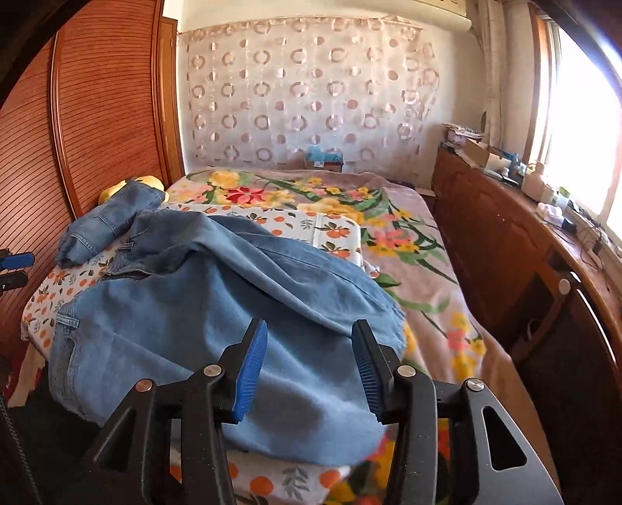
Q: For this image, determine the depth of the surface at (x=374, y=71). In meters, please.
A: 1.41 m
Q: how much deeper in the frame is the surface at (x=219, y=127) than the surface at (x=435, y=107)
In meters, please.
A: 0.33 m
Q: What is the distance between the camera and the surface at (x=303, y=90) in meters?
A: 1.60 m
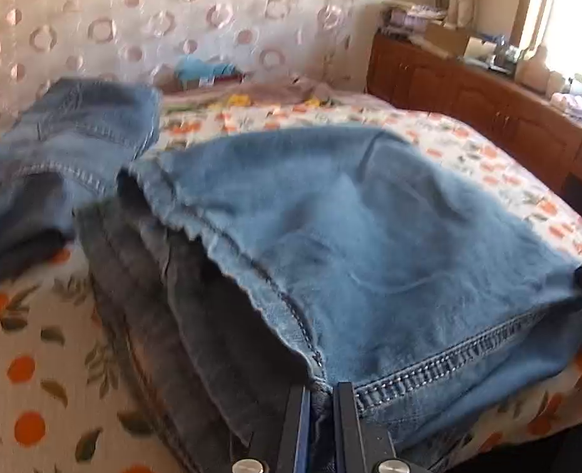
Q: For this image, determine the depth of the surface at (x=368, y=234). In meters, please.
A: 0.22 m
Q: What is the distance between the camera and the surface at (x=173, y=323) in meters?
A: 0.17 m
